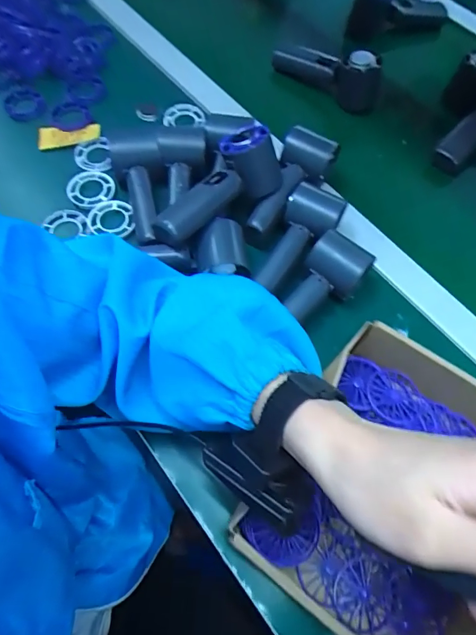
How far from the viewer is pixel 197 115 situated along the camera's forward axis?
528mm

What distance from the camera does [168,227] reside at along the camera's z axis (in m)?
0.385

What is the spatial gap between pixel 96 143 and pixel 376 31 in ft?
1.512

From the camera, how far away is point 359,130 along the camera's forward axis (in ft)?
1.863

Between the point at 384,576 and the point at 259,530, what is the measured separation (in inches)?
4.25

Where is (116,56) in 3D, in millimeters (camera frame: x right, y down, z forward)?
(-162, -349, 562)

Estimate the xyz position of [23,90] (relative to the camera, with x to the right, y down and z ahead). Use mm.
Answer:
(-268, -283, 525)

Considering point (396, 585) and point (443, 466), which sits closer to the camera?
point (443, 466)

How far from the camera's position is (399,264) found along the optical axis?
465mm

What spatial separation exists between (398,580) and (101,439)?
0.343 metres

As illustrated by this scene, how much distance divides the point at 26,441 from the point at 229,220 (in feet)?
0.861

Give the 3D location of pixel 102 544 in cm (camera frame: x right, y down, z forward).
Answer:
(-13.4, 22.3, 41.8)

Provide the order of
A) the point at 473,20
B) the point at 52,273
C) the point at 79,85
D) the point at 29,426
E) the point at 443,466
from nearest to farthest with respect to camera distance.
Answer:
the point at 443,466 < the point at 29,426 < the point at 52,273 < the point at 79,85 < the point at 473,20

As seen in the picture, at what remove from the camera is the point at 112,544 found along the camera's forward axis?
425mm

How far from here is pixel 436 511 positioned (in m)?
0.172

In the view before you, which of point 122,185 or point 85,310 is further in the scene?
point 122,185

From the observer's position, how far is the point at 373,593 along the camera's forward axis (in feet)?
1.066

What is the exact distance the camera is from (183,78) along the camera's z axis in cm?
53.7

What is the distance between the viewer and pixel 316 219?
43.0 cm

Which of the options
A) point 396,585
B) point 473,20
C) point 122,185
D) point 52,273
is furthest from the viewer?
point 473,20

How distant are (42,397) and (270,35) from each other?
94.1 centimetres

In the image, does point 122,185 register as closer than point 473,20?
Yes

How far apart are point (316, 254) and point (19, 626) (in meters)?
0.358
